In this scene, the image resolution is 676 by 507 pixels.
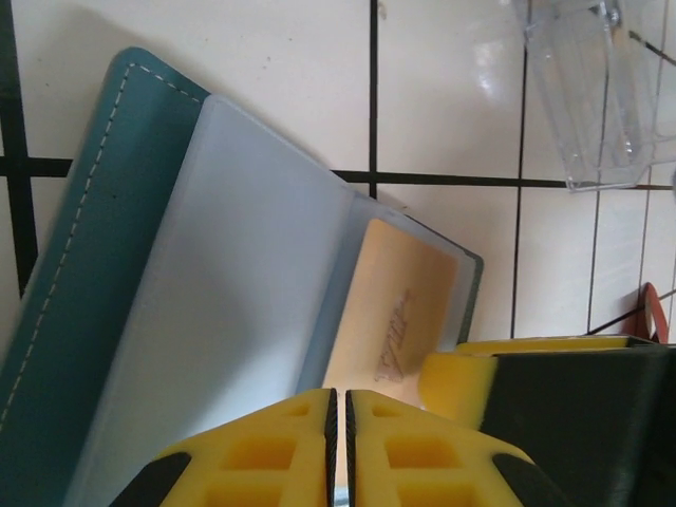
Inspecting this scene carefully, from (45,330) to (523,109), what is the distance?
0.21m

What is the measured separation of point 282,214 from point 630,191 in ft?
0.99

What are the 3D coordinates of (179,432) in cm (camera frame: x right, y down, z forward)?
(-3.7, 4.1, 9.7)

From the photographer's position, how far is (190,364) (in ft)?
0.32

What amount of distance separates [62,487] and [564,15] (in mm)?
270

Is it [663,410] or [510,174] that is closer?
[663,410]

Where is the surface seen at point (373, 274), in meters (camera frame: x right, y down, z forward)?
(0.012, 0.006, 0.134)

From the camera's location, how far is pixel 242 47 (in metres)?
0.11

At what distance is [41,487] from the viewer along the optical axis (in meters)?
0.08

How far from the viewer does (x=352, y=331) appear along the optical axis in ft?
0.43

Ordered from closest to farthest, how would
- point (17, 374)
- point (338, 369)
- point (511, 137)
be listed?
point (17, 374) < point (338, 369) < point (511, 137)

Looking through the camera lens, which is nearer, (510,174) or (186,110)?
(186,110)

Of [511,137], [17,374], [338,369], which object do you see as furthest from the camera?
[511,137]

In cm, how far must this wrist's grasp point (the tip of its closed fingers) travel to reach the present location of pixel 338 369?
3.5

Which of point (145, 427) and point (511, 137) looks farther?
point (511, 137)

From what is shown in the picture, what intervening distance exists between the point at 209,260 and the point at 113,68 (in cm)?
4.3

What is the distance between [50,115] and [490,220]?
170mm

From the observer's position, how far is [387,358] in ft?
0.47

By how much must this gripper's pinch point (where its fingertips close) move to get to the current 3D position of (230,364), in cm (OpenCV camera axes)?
(-2.8, -0.7, 1.0)

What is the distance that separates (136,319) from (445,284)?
0.11 meters

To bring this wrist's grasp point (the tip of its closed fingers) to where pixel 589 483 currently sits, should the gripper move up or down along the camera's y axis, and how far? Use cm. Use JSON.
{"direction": "down", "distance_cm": 1.9}

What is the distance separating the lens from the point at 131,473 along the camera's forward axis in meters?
0.09

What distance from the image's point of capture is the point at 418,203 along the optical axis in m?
0.16

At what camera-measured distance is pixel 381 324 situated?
0.14 m

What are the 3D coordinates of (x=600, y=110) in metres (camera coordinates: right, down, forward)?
(0.163, -0.090, 0.255)

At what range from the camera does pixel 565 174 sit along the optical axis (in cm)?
23.5

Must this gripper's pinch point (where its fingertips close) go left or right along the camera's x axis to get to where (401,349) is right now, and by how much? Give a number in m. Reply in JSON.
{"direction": "right", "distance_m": 0.022}
